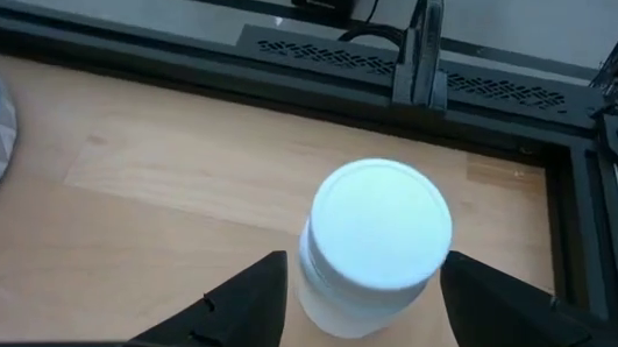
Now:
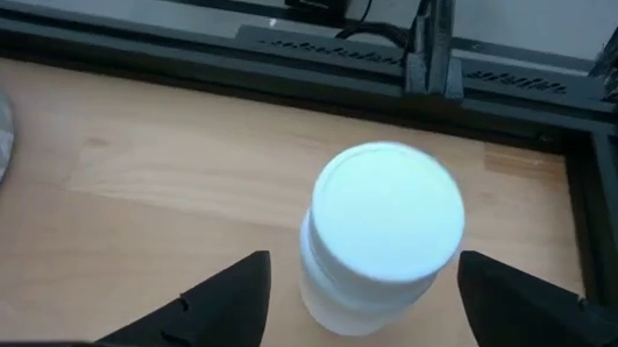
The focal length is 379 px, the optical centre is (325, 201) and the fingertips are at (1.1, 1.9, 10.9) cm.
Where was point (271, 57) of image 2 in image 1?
[267, 65]
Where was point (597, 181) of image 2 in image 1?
[572, 193]
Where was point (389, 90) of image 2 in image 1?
[376, 100]
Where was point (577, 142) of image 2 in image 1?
[557, 156]
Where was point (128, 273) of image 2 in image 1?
[124, 268]
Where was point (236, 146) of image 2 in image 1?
[232, 149]
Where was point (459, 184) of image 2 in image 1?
[446, 199]
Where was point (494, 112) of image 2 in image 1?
[476, 124]
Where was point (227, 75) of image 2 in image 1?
[223, 80]
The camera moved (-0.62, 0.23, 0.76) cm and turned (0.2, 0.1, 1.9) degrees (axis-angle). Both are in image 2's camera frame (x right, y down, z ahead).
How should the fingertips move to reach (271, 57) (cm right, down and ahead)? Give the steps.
In image 1: (267, 65)
Lens distortion: small
With the camera's turn undone = (267, 65) rotated by (-0.2, -0.1, -1.9) degrees = (262, 68)
Parallax in y = 68 - 57 = 11 px
Pixels from centre = 68 - 201 = -133 px
Depth = (focal length * move down - pixels from centre * move ahead) / parallax = (379 * 0.23 - (-133) * 0.76) / 11 = (87.17 - (-101.08)) / 11 = 188.25 / 11 = 17.1 cm
Right of the camera = (x - centre x) * depth / focal length = (271 - 325) * 17.1 / 379 = -2.4 cm
Down from the camera = (y - centre y) * depth / focal length = (57 - 201) * 17.1 / 379 = -6.5 cm
From the fingertips = (right, down, depth) - fingertips = (-2.4, -6.5, 17.1) - (1.1, 1.9, 10.9) = (-3.5, -8.4, 6.2) cm
Would closing now pinch that exact spot? no
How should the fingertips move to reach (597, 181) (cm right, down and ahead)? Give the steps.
In image 1: (572, 193)
Lens distortion: small
With the camera's turn undone = (572, 193) rotated by (-0.2, -0.1, -1.9) degrees = (571, 186)
Parallax in x = 571 - 597 = -26 px
Pixels from centre = 571 - 325 = 246 px
Depth = (focal length * move right - pixels from centre * move ahead) / parallax = (379 * (-0.62) - 246 * 0.76) / (-26) = (-234.98 - 186.96) / (-26) = -421.94 / (-26) = 16.2 cm
Right of the camera: about 11.8 cm
Down from the camera: about -0.9 cm
From the fingertips = (right, down, depth) - fingertips = (11.8, -0.9, 16.2) - (1.1, 1.9, 10.9) = (10.7, -2.8, 5.3) cm
Would closing now pinch that exact spot? no
